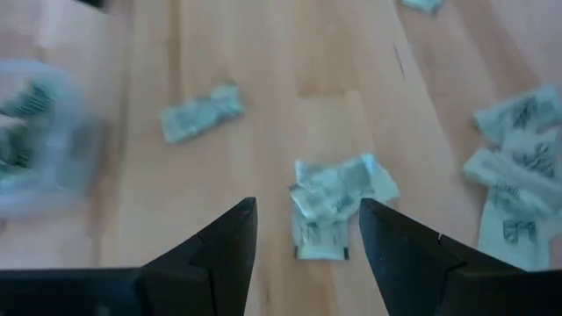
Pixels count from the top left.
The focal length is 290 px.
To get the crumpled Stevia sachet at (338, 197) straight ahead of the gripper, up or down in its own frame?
down
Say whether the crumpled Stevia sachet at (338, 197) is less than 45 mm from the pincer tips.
no
